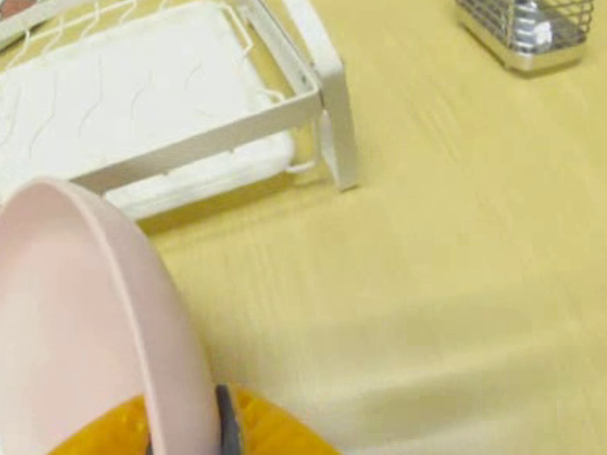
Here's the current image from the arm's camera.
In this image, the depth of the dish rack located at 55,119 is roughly 35.9 centimetres.
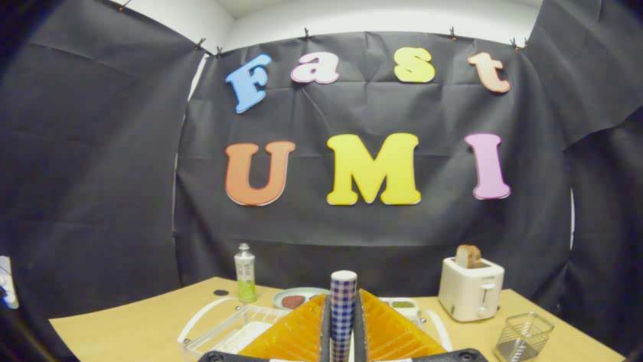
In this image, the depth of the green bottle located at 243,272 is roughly 65.7 centimetres.
